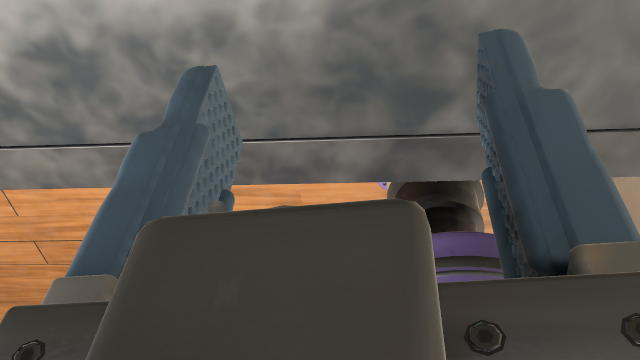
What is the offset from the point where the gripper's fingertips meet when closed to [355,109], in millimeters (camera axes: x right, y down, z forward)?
(20, -31, 286)

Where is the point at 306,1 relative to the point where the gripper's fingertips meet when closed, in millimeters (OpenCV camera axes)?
(-18, -99, 229)

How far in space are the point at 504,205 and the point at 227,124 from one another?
0.077m

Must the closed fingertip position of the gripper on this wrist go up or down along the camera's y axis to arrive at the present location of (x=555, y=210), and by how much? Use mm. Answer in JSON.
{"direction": "down", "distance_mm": 30}

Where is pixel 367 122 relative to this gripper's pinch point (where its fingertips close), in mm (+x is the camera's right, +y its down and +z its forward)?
(30, -22, 294)

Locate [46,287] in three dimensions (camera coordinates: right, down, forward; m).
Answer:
(-1.082, 0.425, 2.202)

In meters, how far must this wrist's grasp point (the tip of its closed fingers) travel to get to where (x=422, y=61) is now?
0.271

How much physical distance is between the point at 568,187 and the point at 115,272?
80mm

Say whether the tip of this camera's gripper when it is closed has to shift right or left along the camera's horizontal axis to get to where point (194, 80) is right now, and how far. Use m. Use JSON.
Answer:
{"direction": "left", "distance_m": 0.041}

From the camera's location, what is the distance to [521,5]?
0.378 metres

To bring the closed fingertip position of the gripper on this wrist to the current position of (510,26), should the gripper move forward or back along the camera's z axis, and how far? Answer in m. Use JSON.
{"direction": "forward", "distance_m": 0.232}

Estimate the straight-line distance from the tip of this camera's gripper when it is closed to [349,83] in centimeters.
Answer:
27.6

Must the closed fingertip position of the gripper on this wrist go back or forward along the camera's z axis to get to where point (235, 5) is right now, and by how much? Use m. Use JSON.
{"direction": "forward", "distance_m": 0.234}

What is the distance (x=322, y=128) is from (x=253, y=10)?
0.367 ft

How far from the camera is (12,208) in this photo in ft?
6.262

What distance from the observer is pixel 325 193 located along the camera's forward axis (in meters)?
1.771

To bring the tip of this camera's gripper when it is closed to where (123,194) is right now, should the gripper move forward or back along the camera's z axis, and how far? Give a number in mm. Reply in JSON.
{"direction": "back", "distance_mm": 41}

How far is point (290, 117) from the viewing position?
0.451m

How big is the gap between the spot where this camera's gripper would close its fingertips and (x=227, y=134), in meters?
0.036

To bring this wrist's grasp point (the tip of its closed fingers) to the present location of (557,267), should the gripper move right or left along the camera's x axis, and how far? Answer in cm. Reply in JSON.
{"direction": "right", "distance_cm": 2.9}
